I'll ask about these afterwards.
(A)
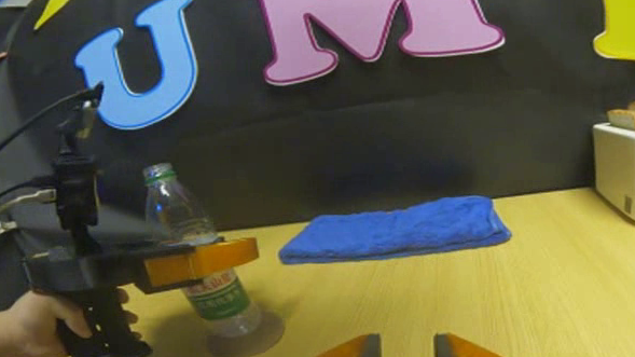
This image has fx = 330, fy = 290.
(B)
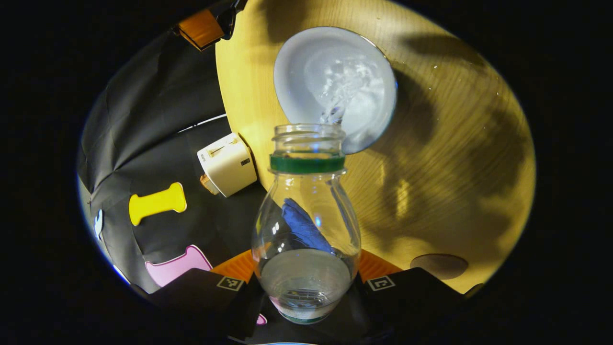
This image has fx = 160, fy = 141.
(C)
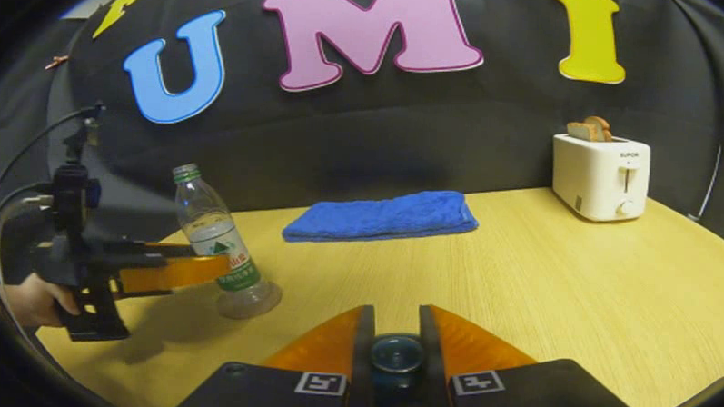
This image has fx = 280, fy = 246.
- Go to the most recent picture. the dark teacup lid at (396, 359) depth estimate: 9.7 cm
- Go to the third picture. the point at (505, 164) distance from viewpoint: 50.6 cm
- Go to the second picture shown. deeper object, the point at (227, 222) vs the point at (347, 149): the point at (227, 222)
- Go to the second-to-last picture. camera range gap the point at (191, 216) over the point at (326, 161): 32.3 cm
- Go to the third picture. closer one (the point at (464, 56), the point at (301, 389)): the point at (301, 389)
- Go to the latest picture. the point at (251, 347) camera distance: 24.4 cm
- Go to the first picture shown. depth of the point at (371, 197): 57.7 cm
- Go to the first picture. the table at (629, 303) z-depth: 17.6 cm
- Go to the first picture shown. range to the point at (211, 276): 28.3 cm
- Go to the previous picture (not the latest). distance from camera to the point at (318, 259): 7.3 cm
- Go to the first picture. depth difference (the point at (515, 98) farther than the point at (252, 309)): 10.8 cm
